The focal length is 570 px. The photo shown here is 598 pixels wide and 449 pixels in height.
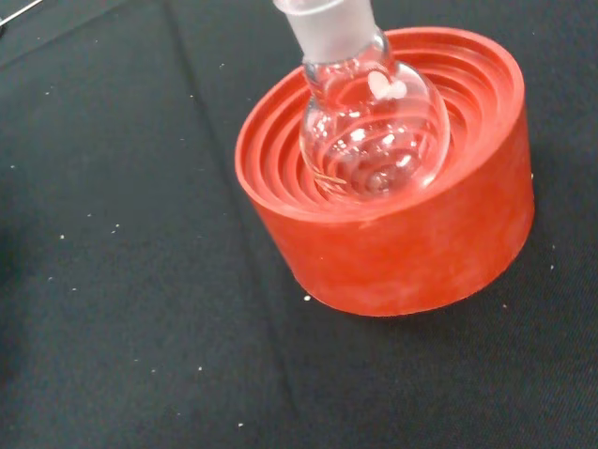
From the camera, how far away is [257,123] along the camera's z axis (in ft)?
0.685

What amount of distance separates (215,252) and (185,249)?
0.016 meters

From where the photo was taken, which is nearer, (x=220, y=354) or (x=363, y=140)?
(x=363, y=140)

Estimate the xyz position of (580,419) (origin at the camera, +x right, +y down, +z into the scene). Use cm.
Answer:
(7.5, 5.2, 15.4)

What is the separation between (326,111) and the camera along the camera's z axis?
7.09 inches

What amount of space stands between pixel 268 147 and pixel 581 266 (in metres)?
0.111

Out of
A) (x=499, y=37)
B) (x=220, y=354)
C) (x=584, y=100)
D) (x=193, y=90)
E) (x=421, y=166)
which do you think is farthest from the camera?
(x=193, y=90)

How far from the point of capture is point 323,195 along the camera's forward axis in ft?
0.639

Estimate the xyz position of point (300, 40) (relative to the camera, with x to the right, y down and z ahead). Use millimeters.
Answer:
(1, -54, 168)

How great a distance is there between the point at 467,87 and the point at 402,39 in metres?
0.034

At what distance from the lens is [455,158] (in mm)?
181

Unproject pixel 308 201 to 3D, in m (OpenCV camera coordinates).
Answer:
(0.003, -0.008, 0.190)

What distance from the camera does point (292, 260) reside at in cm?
19.5

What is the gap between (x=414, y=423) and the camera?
0.552 ft

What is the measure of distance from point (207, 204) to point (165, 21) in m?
0.204

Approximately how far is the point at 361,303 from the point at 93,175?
18.7cm

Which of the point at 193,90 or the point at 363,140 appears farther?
the point at 193,90

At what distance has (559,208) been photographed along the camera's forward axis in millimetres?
200

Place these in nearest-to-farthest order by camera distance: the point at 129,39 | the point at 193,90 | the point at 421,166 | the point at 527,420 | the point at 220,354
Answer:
the point at 527,420, the point at 421,166, the point at 220,354, the point at 193,90, the point at 129,39

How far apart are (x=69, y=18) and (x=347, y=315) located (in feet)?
1.302

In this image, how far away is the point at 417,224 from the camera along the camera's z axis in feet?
0.520

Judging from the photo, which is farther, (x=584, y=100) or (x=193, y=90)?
(x=193, y=90)

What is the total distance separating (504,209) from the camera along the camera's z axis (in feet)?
0.569
